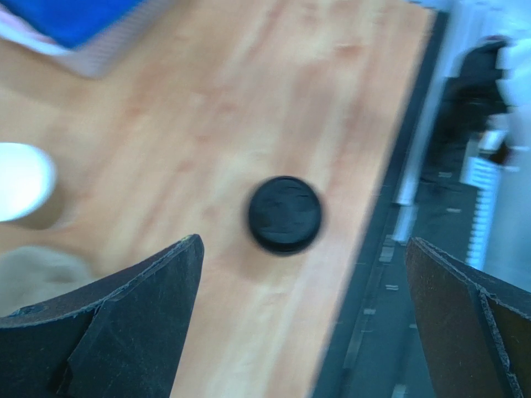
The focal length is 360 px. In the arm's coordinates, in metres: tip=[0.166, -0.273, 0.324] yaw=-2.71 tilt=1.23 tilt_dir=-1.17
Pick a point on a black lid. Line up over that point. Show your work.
Black lid: at (284, 205)
Where the gripper would land: (283, 305)
Gap right in the image: about -0.004 m
Gap up in the image: about 0.094 m
Image right, in the arm's axes = (cos(yaw), sin(yaw)) = (cos(-2.71), sin(-2.71)) = (-0.908, -0.418)
Image up, in the arm's axes = (-sin(yaw), cos(yaw)) = (0.418, -0.908)
Move = gap right * image right + gap up * image up = -0.004 * (-0.908, -0.418) + 0.094 * (0.418, -0.908) = (0.043, -0.084) m
Target = tip + move = (0.166, -0.273) + (0.043, -0.084) = (0.209, -0.357) m
Distance to move = sqrt(0.043^2 + (-0.084)^2) = 0.094 m
Lined up before moving (within 0.02 m)? 0.094 >= 0.02, so no
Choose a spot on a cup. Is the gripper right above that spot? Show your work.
Cup: at (4, 187)
Where the gripper would land: (283, 305)
Gap right in the image: about -0.296 m
Gap up in the image: about 0.106 m
Image right, in the arm's axes = (cos(yaw), sin(yaw)) = (cos(-2.71), sin(-2.71)) = (-0.908, -0.418)
Image up, in the arm's axes = (-sin(yaw), cos(yaw)) = (0.418, -0.908)
Move = gap right * image right + gap up * image up = -0.296 * (-0.908, -0.418) + 0.106 * (0.418, -0.908) = (0.313, 0.027) m
Target = tip + move = (0.166, -0.273) + (0.313, 0.027) = (0.479, -0.246) m
Distance to move = sqrt(0.313^2 + 0.027^2) = 0.314 m
Lined up (within 0.02 m)? 0.314 >= 0.02, so no
